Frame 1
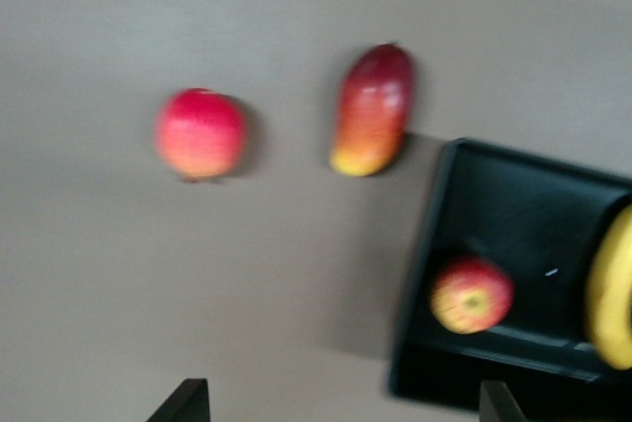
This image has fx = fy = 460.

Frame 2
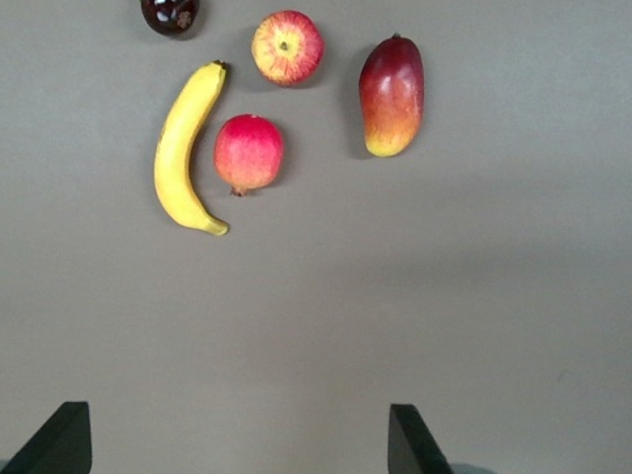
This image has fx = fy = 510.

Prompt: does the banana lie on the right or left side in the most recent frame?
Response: left

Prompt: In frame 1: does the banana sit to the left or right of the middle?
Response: right

